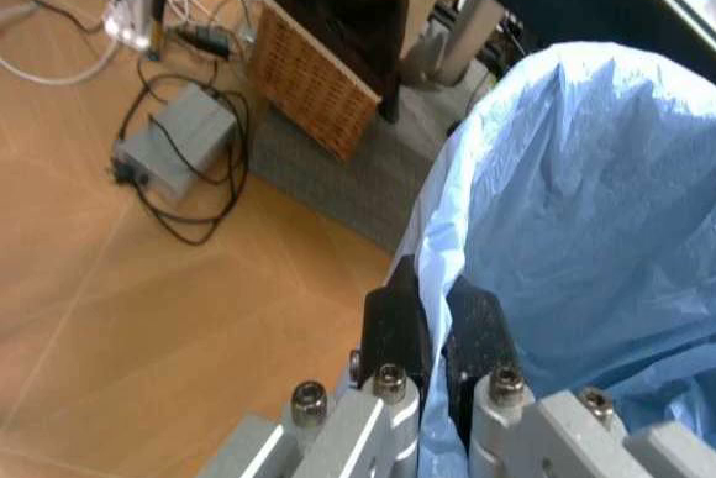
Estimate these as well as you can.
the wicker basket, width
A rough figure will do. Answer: 19 cm
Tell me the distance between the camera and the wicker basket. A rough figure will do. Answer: 96 cm
